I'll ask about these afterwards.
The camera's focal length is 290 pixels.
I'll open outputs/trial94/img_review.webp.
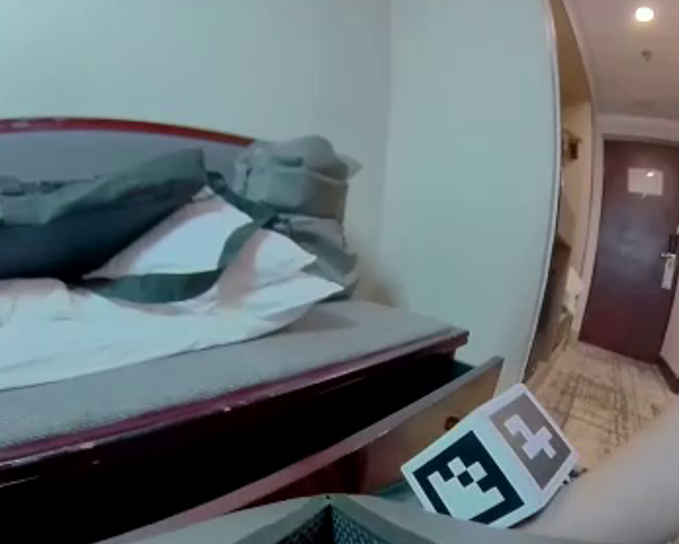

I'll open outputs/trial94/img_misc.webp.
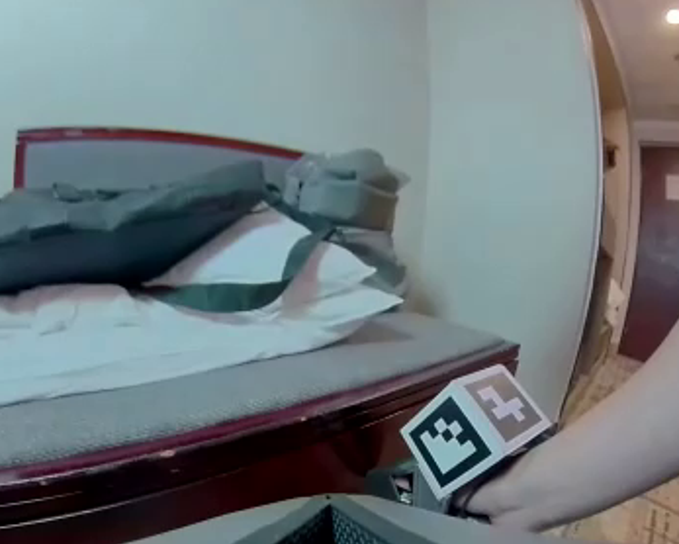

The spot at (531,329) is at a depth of 0.926 m.
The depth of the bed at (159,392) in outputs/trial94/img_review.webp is 0.226 m.
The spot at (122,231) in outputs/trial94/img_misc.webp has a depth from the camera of 0.322 m.
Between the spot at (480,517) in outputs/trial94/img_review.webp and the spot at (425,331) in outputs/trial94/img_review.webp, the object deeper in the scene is the spot at (425,331) in outputs/trial94/img_review.webp.
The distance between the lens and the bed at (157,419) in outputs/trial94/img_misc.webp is 0.197 m.
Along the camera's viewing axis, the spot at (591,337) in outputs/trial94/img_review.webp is 2.389 m out.
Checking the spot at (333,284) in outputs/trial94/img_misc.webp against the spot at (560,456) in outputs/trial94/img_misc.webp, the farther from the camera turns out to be the spot at (333,284) in outputs/trial94/img_misc.webp.
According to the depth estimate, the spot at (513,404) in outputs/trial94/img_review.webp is 0.163 m from the camera.
